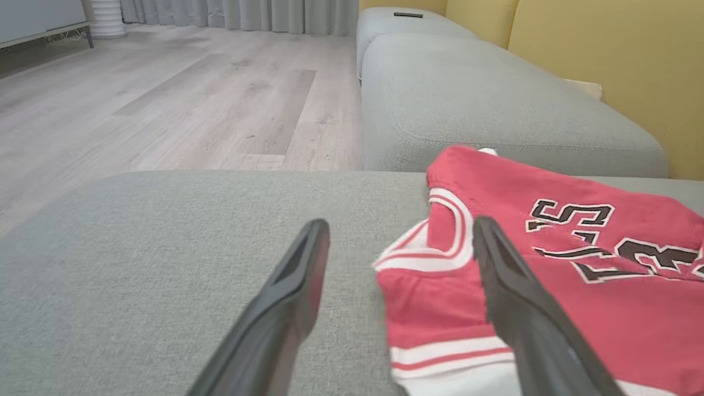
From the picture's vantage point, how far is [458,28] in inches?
69.74

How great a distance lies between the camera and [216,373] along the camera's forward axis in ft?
0.21

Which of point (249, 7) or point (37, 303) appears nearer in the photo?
point (37, 303)

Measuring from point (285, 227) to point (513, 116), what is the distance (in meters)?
0.52

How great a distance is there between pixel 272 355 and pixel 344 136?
4.618 feet

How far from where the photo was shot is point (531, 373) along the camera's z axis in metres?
0.06

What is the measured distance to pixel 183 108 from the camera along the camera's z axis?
165.7 cm

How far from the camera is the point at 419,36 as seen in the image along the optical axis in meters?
1.38

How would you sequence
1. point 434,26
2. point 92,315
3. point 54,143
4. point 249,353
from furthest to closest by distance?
1. point 434,26
2. point 54,143
3. point 92,315
4. point 249,353

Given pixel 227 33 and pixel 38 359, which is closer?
pixel 38 359

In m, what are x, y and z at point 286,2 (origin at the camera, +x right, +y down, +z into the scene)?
(-0.579, -1.746, 3.373)

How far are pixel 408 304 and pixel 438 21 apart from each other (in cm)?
194.1

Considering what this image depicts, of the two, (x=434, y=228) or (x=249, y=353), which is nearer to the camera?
(x=249, y=353)

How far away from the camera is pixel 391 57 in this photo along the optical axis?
1087 millimetres

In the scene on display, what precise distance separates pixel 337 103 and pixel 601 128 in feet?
4.27

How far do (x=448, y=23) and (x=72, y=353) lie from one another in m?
2.04

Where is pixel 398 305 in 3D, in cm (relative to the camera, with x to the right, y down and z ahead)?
(2.9, 6.6, 22.7)

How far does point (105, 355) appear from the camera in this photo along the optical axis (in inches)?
8.76

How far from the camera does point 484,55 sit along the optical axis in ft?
3.63

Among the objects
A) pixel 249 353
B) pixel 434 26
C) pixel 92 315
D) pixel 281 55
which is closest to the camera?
pixel 249 353

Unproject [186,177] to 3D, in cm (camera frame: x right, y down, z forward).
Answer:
(-17.7, -2.3, 42.1)

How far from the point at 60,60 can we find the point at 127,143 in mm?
1423

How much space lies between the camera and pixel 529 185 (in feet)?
1.08
